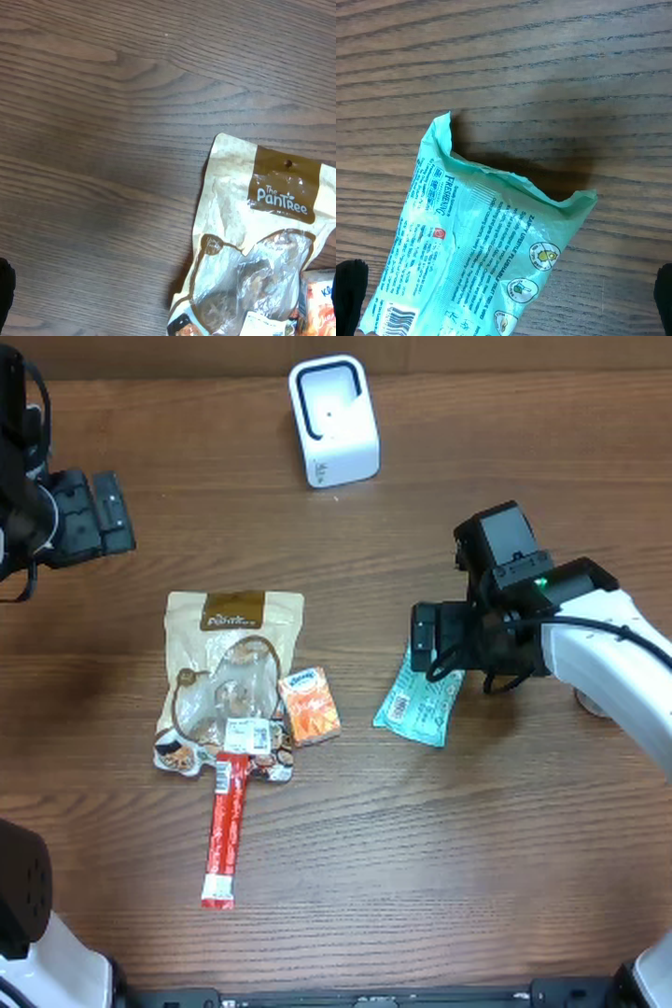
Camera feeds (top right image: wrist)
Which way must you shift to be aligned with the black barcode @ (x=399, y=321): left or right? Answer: left
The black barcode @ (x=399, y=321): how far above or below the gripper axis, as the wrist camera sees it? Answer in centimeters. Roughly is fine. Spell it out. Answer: down by six centimetres
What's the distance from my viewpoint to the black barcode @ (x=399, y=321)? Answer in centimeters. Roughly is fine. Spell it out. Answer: fifteen centimetres
